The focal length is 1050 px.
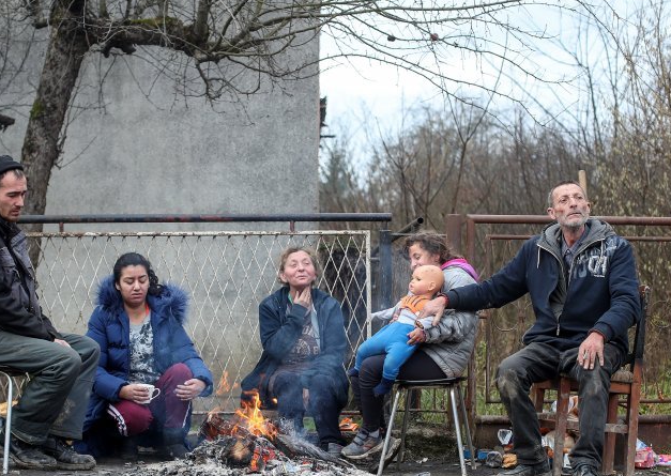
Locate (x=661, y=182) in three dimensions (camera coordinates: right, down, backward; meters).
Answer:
(3.57, -0.61, -11.55)

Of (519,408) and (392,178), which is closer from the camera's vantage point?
(519,408)

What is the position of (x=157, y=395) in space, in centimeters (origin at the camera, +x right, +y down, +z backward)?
(-116, 103, -683)

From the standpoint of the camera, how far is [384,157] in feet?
76.8

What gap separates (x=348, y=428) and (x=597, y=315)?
1963mm

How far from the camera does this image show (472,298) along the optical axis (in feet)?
21.3

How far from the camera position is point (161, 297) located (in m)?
7.05

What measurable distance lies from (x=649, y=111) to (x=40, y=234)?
745 cm

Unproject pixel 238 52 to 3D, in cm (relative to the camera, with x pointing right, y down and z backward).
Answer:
(-78, -148, -838)

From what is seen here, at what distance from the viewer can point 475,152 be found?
2467 cm

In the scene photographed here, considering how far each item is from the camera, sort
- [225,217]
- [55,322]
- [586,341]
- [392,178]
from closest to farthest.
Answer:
[586,341]
[225,217]
[55,322]
[392,178]

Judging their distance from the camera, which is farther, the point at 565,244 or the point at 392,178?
the point at 392,178

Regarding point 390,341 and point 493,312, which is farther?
point 493,312

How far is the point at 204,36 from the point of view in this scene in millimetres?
8528

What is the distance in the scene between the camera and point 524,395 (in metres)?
6.19

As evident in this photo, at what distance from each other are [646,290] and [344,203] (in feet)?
55.1

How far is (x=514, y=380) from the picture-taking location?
618cm

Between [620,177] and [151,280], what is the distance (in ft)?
24.1

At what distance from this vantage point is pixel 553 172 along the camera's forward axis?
18603 millimetres

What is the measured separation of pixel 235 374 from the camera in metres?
9.71

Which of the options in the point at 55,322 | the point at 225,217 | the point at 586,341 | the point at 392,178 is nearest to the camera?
the point at 586,341

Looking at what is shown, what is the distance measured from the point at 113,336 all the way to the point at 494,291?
2.50m

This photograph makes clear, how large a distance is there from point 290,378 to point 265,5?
3416mm
